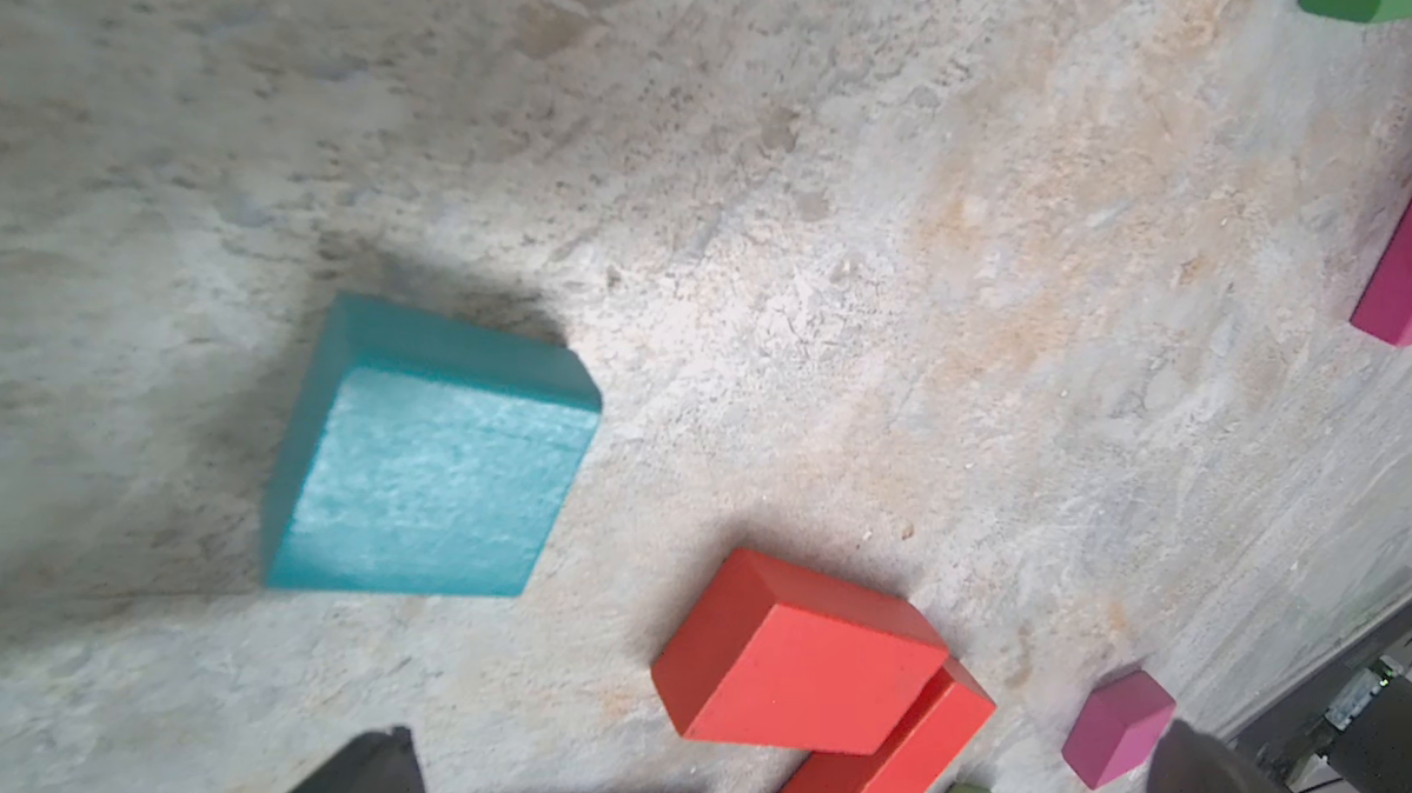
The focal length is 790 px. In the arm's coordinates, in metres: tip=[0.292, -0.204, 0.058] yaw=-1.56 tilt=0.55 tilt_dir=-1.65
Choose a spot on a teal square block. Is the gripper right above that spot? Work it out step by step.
Teal square block: at (436, 453)
Spot straight below the gripper: (644, 517)
Offset right in the image ≈ -0.028 m
Offset up in the image ≈ 0.034 m
Image right, in the arm's axes = (cos(yaw), sin(yaw)) = (cos(-1.56), sin(-1.56)) = (0.011, -1.000)
Image up, in the arm's axes = (-sin(yaw), cos(yaw)) = (1.000, 0.011)
Move = offset right × image right + offset up × image up = -0.028 × (0.011, -1.000) + 0.034 × (1.000, 0.011) = (0.034, 0.028) m
Goal = tip + move = (0.292, -0.204) + (0.034, 0.028) = (0.326, -0.176) m
Distance to move = √(0.034² + 0.028²) = 0.044 m
Lined up (within 0.02 m)? 0.044 ≥ 0.02, so no
